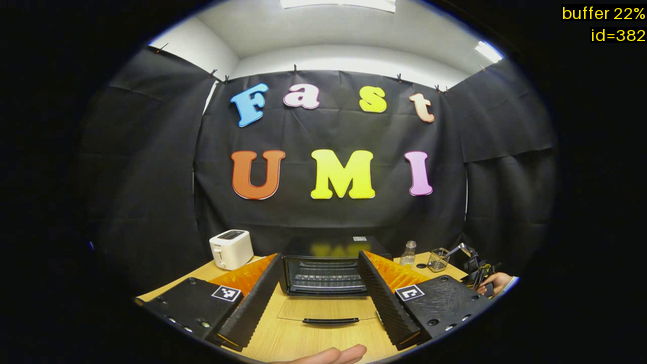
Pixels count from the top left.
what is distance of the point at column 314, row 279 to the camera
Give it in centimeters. 47.5 centimeters
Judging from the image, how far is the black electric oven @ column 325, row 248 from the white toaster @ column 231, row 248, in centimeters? 36.1 centimeters
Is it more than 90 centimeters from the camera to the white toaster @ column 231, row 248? No
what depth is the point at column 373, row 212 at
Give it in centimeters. 78.5 centimeters
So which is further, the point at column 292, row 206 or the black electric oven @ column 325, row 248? The point at column 292, row 206
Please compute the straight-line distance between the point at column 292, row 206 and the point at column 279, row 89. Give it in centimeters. 79.8 centimeters
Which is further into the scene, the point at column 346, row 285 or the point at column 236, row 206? The point at column 236, row 206
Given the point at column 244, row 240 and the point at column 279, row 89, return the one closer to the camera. The point at column 244, row 240
